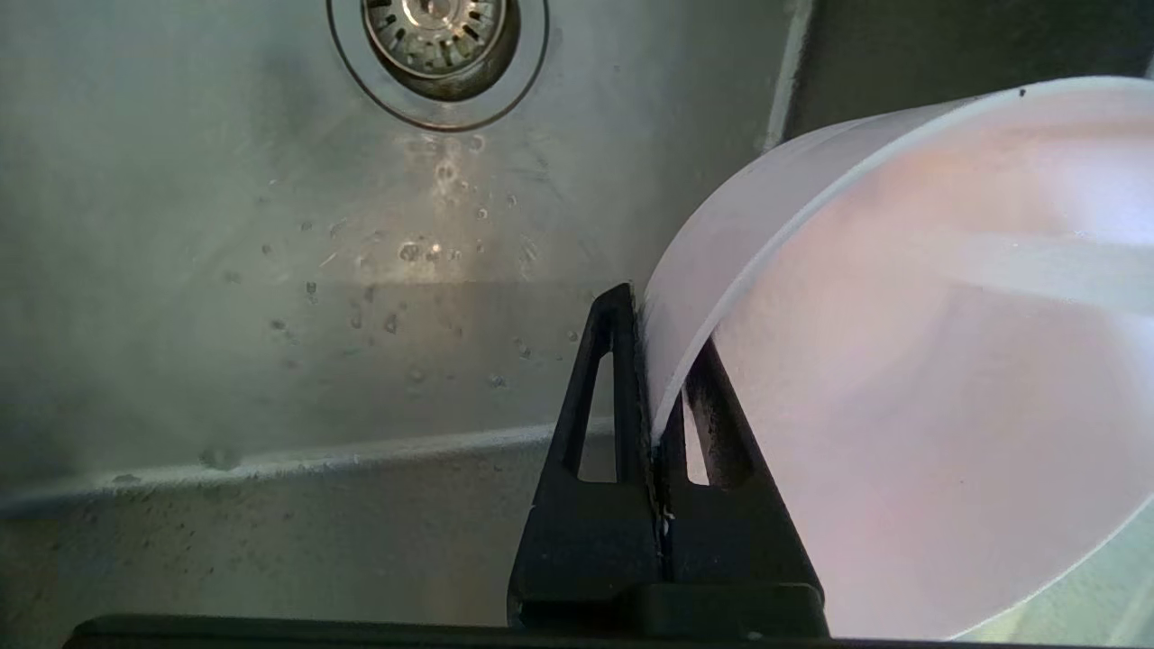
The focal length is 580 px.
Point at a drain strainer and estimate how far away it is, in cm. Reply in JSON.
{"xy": [443, 55], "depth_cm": 31.6}
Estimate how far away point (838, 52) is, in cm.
36.1
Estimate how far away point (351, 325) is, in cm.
34.8
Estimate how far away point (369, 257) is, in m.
0.340
